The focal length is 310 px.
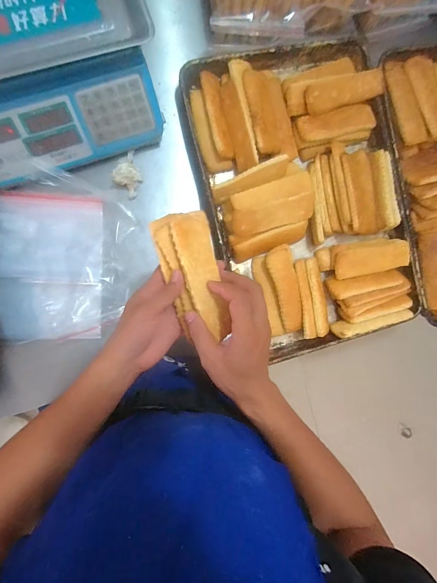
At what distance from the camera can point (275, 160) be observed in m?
0.592

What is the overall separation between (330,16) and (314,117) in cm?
20.6

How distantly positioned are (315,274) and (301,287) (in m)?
0.041

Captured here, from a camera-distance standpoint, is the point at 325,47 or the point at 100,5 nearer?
the point at 100,5

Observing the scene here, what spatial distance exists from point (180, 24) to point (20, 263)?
573 mm

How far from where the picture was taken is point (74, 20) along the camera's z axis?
1.590 ft

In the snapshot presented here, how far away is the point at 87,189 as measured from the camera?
1.950ft

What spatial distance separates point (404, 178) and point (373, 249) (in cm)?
17.9

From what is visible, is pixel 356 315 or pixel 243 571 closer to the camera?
pixel 243 571

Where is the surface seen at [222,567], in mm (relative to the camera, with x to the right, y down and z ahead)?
(3, 195, 221)

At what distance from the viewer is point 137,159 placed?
617 millimetres

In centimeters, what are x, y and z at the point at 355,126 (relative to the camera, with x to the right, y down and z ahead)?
(28.5, -34.2, 64.9)

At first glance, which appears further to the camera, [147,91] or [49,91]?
[147,91]

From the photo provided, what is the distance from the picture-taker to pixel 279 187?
60.7 cm

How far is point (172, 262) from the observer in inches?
15.16

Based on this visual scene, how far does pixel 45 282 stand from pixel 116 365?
308mm

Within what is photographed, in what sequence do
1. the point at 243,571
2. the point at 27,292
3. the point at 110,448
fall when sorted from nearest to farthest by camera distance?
1. the point at 243,571
2. the point at 110,448
3. the point at 27,292

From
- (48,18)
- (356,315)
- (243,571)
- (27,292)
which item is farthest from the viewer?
(356,315)

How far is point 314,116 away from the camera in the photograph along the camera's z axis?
0.632 meters

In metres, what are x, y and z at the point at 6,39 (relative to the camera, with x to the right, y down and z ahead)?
(-0.317, -0.377, 0.469)

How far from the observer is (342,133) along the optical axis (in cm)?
64.5

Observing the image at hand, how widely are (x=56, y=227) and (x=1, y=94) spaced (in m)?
0.213

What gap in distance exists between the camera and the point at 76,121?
0.538 m
